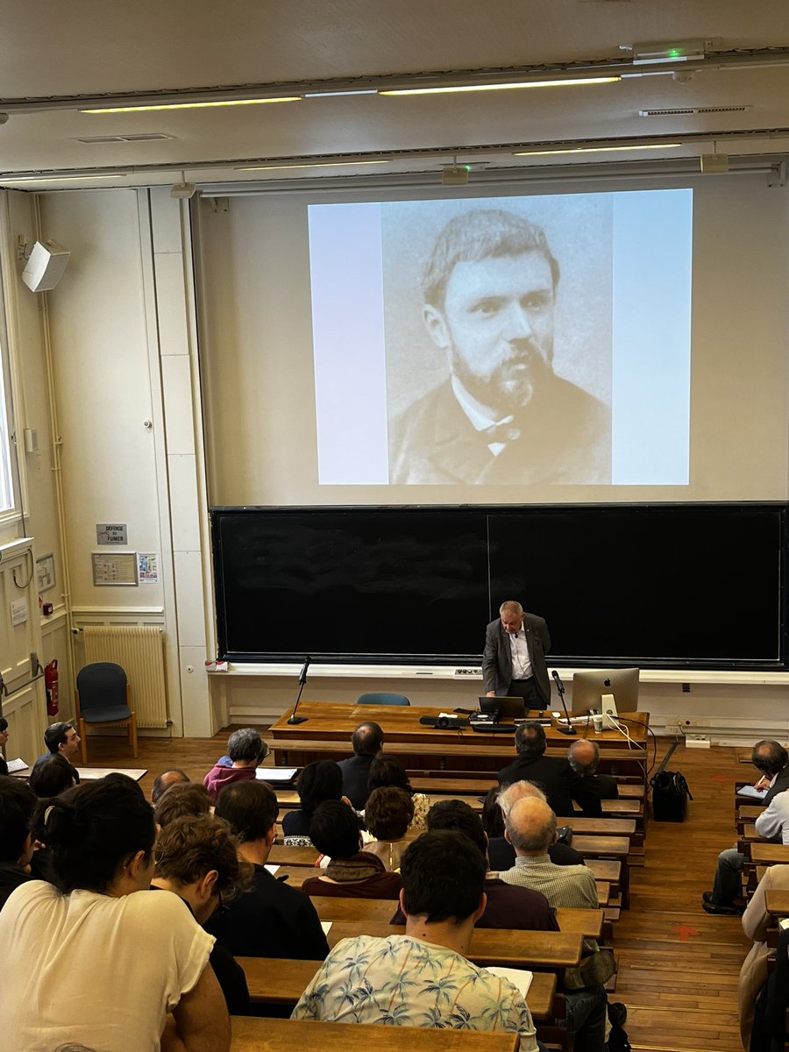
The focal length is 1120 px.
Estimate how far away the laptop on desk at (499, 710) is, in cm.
741.0
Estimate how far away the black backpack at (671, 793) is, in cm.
750.8
